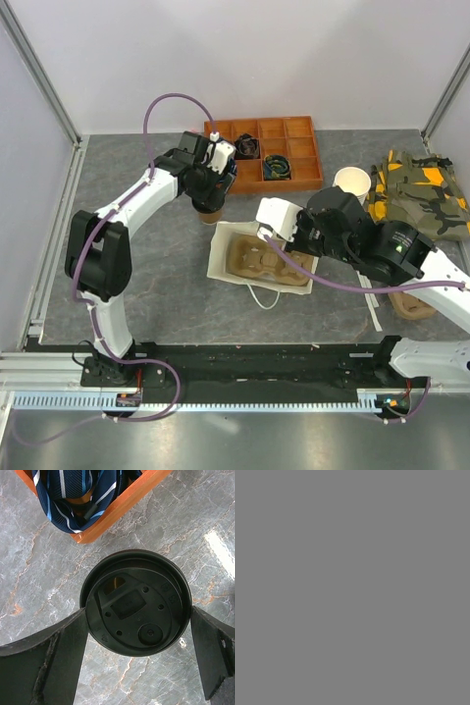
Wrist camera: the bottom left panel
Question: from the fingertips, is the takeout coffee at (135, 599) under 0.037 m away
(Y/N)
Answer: Y

